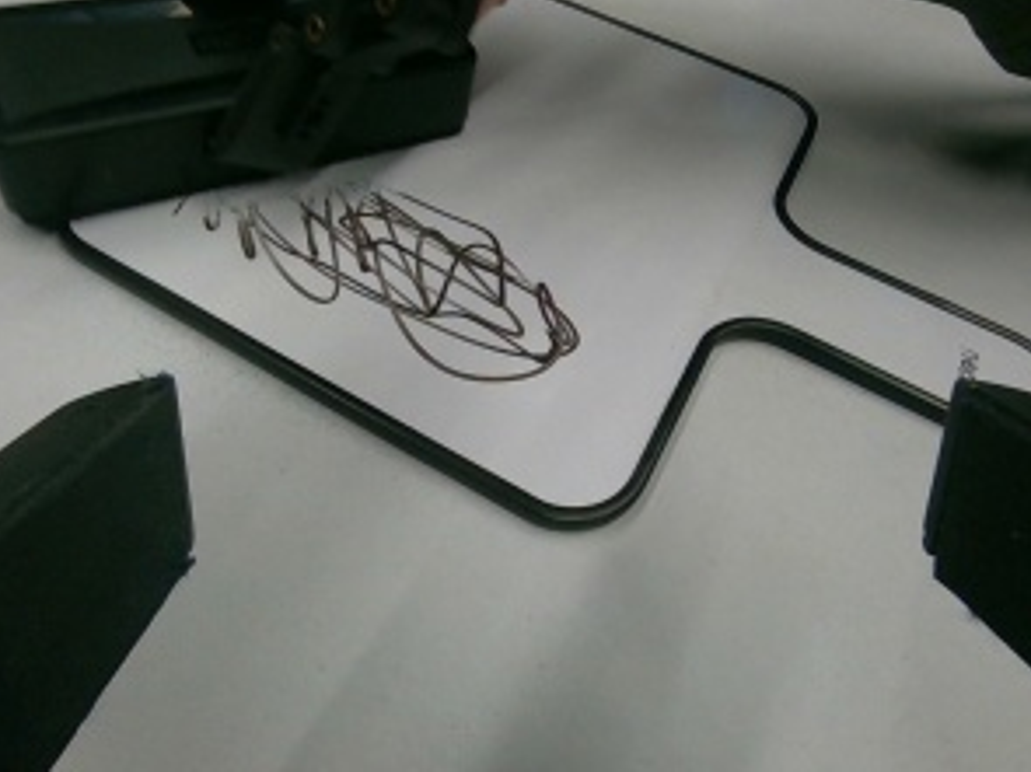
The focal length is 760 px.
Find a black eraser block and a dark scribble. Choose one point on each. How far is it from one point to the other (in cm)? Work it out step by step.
Black eraser block: pixel (110, 96), depth ≈ 17.7 cm
Dark scribble: pixel (396, 277), depth ≈ 19.3 cm
Offset across the image ≈ 7.7 cm
Depth offset = 19.3 − 17.7 = 1.6 cm
Total distance = √(offset across the image² + depth offset²) = √(7.7² + 1.6²) = 7.9 cm
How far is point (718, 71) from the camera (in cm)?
28.3
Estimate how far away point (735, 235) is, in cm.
22.3
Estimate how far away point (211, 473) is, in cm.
15.6
